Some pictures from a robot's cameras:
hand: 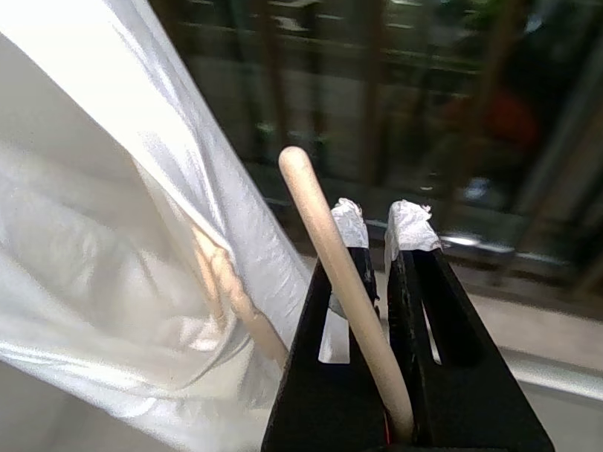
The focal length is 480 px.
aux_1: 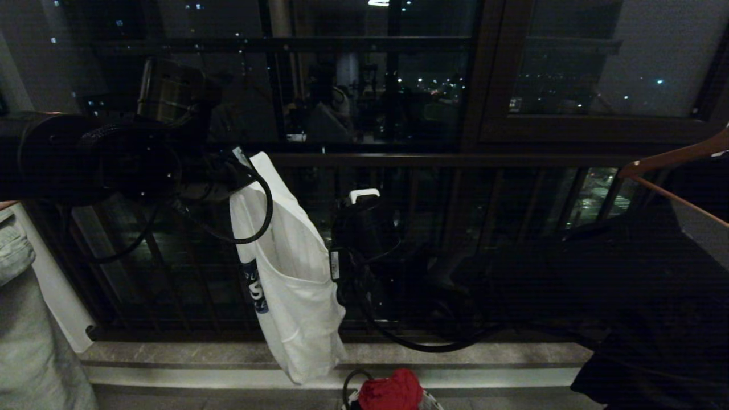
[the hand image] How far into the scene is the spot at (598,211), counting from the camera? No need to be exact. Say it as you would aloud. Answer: sixty-nine centimetres
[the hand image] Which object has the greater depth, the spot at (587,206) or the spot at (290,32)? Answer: the spot at (587,206)
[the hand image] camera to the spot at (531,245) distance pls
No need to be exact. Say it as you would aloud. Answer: seventy-nine centimetres
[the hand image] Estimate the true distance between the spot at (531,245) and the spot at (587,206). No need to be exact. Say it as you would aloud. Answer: twelve centimetres
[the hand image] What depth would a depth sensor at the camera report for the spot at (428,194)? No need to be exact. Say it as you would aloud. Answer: seventy-eight centimetres
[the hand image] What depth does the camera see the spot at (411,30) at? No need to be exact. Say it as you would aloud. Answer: fifty-three centimetres
